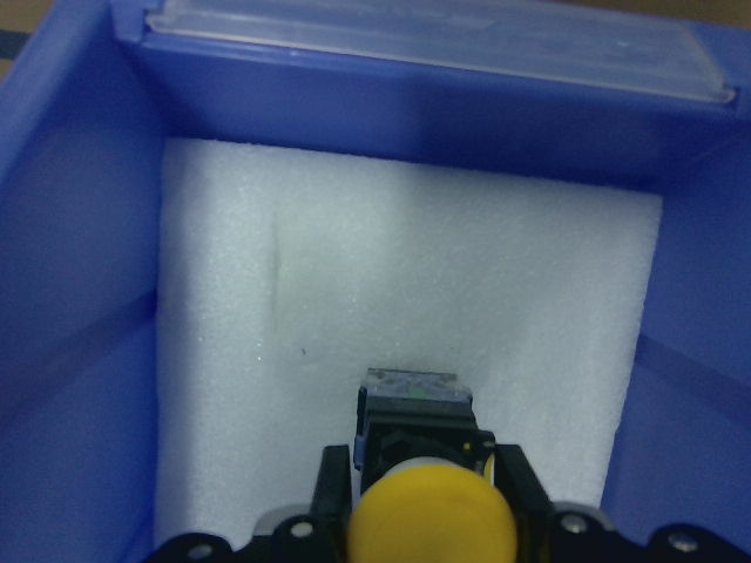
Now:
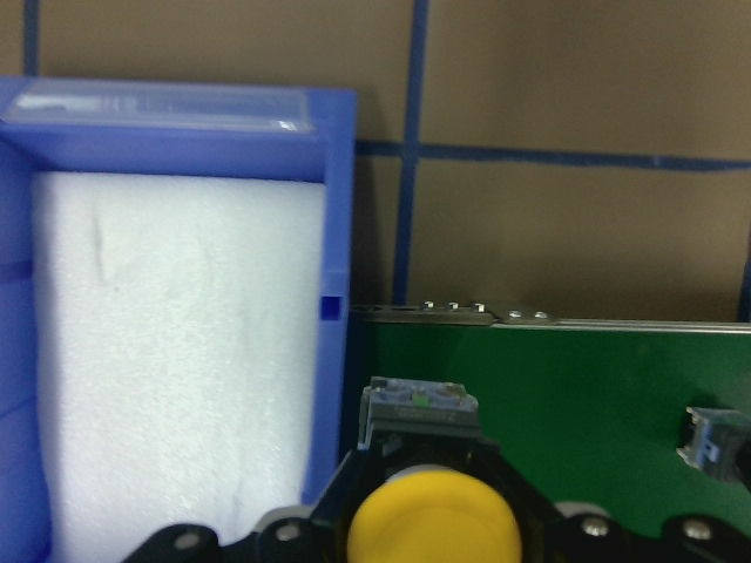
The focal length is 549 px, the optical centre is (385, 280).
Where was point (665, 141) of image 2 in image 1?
out of view
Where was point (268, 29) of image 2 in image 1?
out of view
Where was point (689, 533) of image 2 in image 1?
on the gripper
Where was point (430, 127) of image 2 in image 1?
out of view
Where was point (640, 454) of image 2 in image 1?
out of view
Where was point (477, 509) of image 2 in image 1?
moved
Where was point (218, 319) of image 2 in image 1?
hidden
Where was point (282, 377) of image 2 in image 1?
hidden
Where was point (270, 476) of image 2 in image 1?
out of view
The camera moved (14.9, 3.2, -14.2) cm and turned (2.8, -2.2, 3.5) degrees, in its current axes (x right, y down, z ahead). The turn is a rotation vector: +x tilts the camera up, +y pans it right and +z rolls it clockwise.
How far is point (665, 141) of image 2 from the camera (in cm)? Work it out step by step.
In image 1: out of view, so can't triangulate
Depth ≈ 38.5 cm
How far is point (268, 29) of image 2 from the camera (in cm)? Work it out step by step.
In image 1: out of view, so can't triangulate
Depth ≈ 35.6 cm
